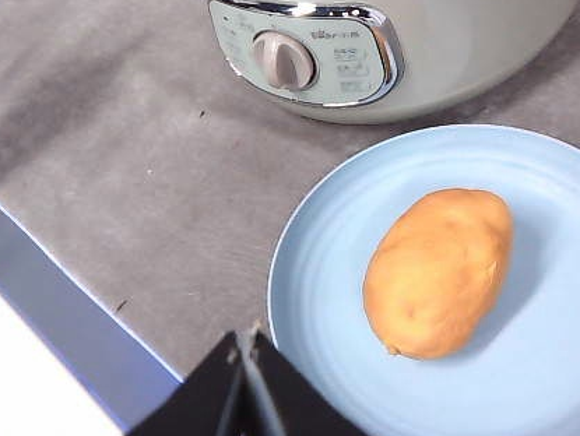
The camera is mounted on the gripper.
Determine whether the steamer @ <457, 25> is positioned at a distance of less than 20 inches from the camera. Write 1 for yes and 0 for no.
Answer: 1
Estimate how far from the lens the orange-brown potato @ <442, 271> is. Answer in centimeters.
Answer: Approximately 30.0 centimeters.
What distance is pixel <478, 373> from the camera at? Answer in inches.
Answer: 12.8 inches or so.
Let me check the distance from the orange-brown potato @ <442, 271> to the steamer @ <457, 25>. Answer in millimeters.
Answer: My estimate is 133 millimeters.
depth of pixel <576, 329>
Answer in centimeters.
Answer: Pixel <576, 329> sits about 32.5 centimeters away.
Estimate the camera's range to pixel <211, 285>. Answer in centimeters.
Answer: I'd estimate 39.7 centimeters.
